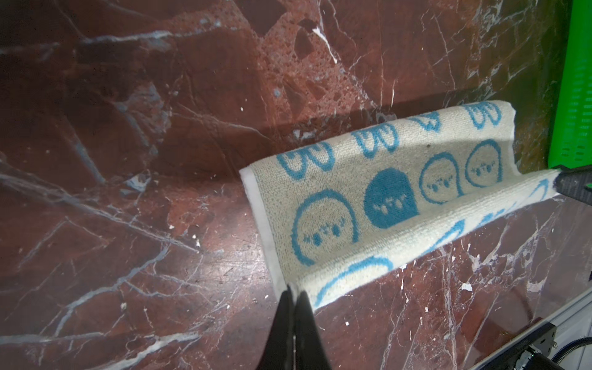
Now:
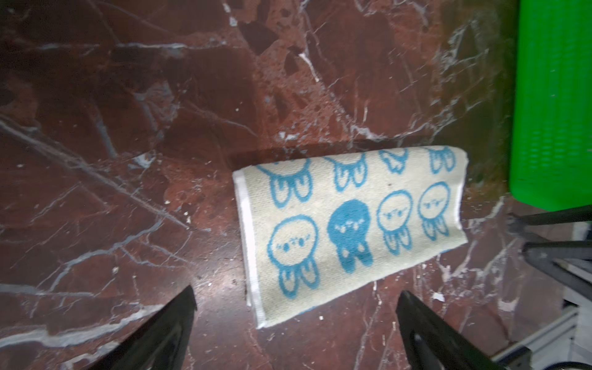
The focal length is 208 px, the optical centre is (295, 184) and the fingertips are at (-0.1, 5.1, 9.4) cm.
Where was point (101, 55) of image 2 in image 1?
[64, 57]
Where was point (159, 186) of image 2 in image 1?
[160, 210]
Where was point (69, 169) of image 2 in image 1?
[50, 203]
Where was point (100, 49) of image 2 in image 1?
[61, 49]
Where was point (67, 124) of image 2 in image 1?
[38, 150]
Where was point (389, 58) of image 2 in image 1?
[422, 23]
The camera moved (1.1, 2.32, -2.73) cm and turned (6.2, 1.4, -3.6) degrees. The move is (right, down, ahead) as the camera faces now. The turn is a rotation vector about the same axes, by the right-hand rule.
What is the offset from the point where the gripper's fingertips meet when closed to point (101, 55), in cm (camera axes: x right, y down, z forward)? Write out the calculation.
Same point in image 1: (64, 57)
Lens distortion: small
Without the rotation = (64, 57) rotated by (-6.2, -1.4, 3.6) degrees = (75, 70)
Disparity in x = 75 − 101 = -26 px
Pixels from centre = 75 − 295 = -220 px
Depth = (focal length × move right − pixels from centre × move ahead) ÷ disparity = (208 × 1.1 − (-220) × (-2.73)) ÷ (-26) = (228.8 − 600.6) ÷ (-26) = -371.8 ÷ (-26) = 14.3 cm
Right of the camera ≈ -13.3 cm
Down from the camera ≈ -8.3 cm
From the fingertips = (right, down, depth) − fingertips = (-13.3, -8.3, 14.3) − (-0.1, 5.1, 9.4) = (-13.2, -13.4, 4.9) cm
Between the fingers? no
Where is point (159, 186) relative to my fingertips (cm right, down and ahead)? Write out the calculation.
Same point in image 1: (160, 210)
Lens distortion: small
Without the rotation = (160, 210) rotated by (-6.2, -1.4, 3.6) degrees = (148, 225)
Disparity in y = 225 − 186 = 39 px
Pixels from centre = 225 − 184 = 41 px
Depth = (focal length × move down − pixels from centre × move ahead) ÷ disparity = (208 × 2.32 − 41 × (-2.73)) ÷ 39 = (482.56 − (-111.93)) ÷ 39 = 594.49 ÷ 39 = 15.2 cm
Right of the camera = (x − centre x) × depth ÷ focal length = (159 − 295) × 15.2 ÷ 208 = -9.9 cm
Down from the camera = (y − centre y) × depth ÷ focal length = (186 − 184) × 15.2 ÷ 208 = 0.1 cm
From the fingertips = (right, down, depth) − fingertips = (-9.9, 0.1, 15.2) − (-0.1, 5.1, 9.4) = (-9.8, -5.0, 5.8) cm
Between the fingers? no
